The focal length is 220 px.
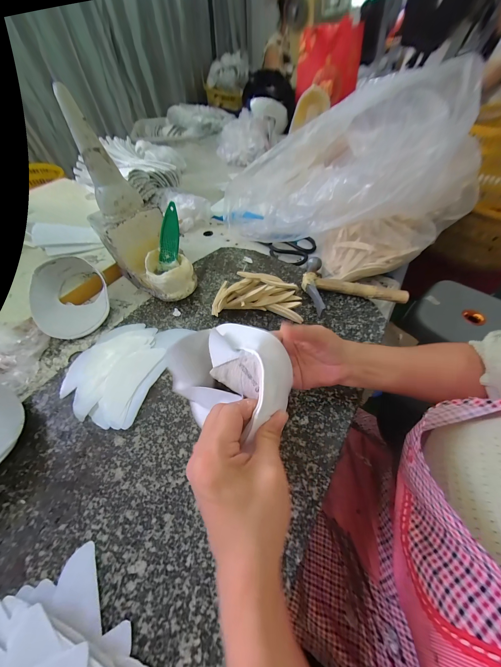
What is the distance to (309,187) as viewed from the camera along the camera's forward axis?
42.7cm

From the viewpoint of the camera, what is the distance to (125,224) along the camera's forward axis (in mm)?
363

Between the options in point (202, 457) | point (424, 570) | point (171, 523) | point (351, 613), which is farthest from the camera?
point (351, 613)

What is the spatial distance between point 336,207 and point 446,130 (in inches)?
7.96

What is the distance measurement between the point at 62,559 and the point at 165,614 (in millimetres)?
113

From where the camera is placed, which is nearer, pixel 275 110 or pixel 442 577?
pixel 442 577

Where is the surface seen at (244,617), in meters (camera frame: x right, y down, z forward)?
(-0.003, 0.148, 0.116)

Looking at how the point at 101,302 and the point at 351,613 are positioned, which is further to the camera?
the point at 101,302

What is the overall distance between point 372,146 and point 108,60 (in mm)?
2218

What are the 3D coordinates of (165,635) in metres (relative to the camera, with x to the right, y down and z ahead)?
(-0.071, 0.255, 0.188)

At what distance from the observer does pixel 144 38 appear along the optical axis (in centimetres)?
160.2

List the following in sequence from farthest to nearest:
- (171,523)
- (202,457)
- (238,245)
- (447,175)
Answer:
(238,245) > (447,175) > (171,523) > (202,457)

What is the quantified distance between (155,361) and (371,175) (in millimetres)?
457

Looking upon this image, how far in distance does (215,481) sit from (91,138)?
0.462 metres

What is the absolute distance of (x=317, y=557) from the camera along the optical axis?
288 mm

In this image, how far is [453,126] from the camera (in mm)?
365

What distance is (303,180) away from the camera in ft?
1.963

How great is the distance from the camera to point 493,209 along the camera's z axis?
99.0 cm

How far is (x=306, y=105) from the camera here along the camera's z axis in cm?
61.4

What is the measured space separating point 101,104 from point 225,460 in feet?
8.377

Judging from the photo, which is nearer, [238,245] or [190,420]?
[190,420]

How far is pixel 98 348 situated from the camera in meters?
0.336

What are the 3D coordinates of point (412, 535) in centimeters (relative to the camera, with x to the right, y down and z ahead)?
(13.9, 17.3, 19.2)
